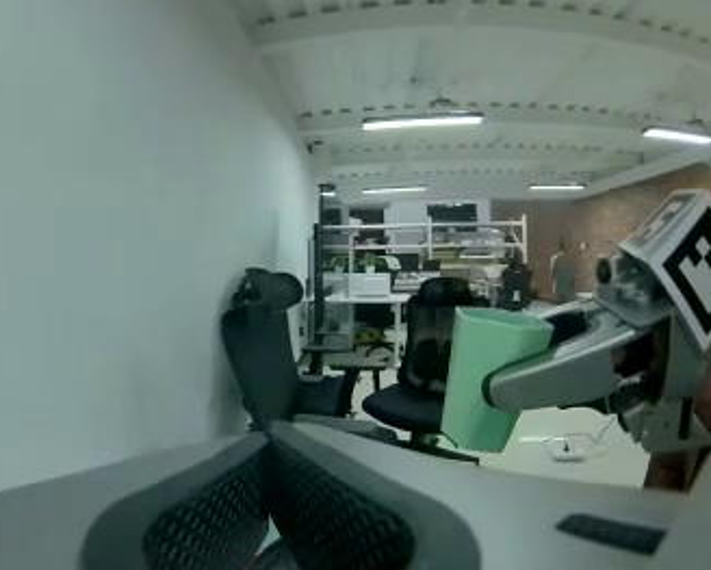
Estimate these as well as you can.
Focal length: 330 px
### i need the depth for the cup seen at (473,352)
Roughly is fine.
0.2 m

### i need the depth for the point at (399,79)
Roughly is fine.
2.9 m

### i need the depth for the point at (174,46)
Roughly is fine.
1.0 m

